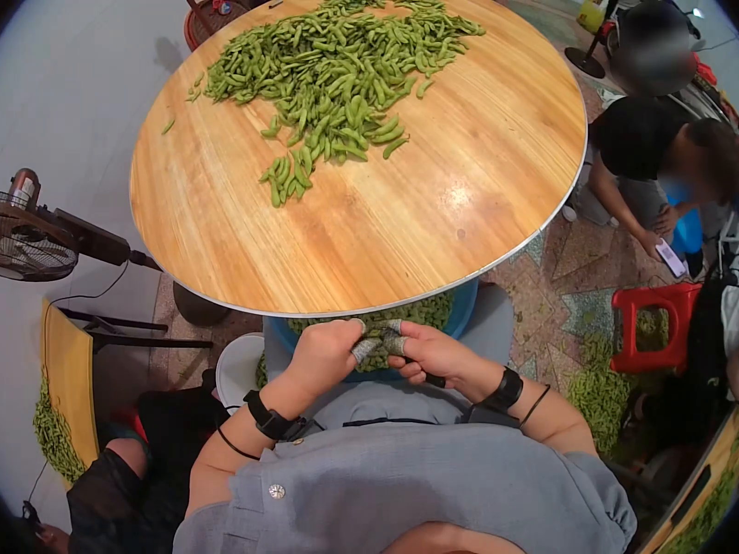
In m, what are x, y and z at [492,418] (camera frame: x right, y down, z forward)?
(0.148, 0.173, 0.290)

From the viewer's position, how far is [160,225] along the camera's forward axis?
444 millimetres

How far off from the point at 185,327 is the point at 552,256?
1800 mm

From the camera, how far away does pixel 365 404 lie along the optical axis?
13.42 inches

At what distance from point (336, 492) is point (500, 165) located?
45.5cm

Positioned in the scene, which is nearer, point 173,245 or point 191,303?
point 173,245

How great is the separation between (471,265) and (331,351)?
0.209 m

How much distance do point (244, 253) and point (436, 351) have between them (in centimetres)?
30.5

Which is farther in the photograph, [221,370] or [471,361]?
[221,370]

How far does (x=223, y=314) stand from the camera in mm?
1159

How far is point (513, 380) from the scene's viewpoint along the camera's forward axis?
304mm

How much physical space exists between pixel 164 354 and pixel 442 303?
4.831ft

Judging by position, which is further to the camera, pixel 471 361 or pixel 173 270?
pixel 173 270

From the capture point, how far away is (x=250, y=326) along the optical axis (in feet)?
3.841

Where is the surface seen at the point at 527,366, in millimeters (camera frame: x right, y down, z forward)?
(649, 375, 1001)

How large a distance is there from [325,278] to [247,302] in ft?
0.403

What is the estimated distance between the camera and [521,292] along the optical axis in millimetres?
1055

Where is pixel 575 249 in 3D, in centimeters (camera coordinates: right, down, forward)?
(95.1, -11.8, 105.1)

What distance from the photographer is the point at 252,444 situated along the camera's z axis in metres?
0.276

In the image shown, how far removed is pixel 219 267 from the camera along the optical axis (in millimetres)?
400

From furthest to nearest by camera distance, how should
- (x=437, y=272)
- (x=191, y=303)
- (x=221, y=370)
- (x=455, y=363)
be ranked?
(x=191, y=303) > (x=221, y=370) > (x=437, y=272) > (x=455, y=363)

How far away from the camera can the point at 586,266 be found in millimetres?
1031

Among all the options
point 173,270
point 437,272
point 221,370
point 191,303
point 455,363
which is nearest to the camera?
point 455,363
